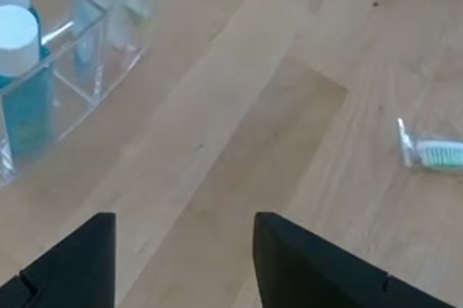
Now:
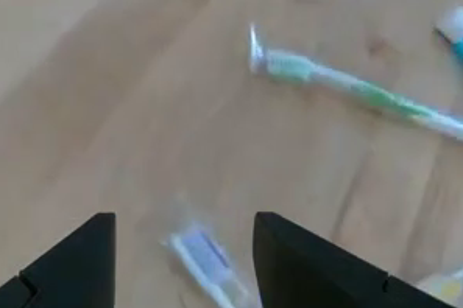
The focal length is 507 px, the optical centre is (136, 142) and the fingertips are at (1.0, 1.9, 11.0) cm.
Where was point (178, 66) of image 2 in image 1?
[331, 169]
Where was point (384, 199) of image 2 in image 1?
out of view
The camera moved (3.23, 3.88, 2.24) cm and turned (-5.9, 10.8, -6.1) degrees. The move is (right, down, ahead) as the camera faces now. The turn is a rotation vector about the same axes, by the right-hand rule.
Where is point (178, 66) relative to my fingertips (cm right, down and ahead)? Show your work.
Same point in image 1: (331, 169)
Lens distortion: small
Without the rotation = (331, 169) rotated by (5.9, -10.8, 6.1) degrees = (226, 131)
Disparity in y = 131 - 66 = 65 px
Pixels from centre = 131 - 142 = -11 px
Depth = (focal length · move down - pixels from centre · move ahead) / disparity = (507 · 3.88 - (-11) · 2.24) / 65 = (1967.16 - (-24.64)) / 65 = 1991.8 / 65 = 30.6 cm
Right of the camera = (x - centre x) · depth / focal length = (178 - 136) · 30.6 / 507 = 2.5 cm
Down from the camera = (y - centre y) · depth / focal length = (66 - 142) · 30.6 / 507 = -4.6 cm
From the fingertips = (right, down, depth) - fingertips = (2.5, -4.6, 30.6) - (1.0, 1.9, 11.0) = (1.5, -6.5, 19.6) cm
Is that point where the fingertips would close? no
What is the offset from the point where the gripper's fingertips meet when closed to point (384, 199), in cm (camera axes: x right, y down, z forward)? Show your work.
Same point in image 1: out of view, so can't triangulate
Depth ≈ 30.9 cm
Right of the camera ≈ 15.2 cm
Down from the camera ≈ 3.6 cm
From the fingertips = (right, down, depth) - fingertips = (15.2, 3.6, 30.9) - (1.0, 1.9, 11.0) = (14.2, 1.7, 19.9) cm
Is that point where the fingertips would close? no
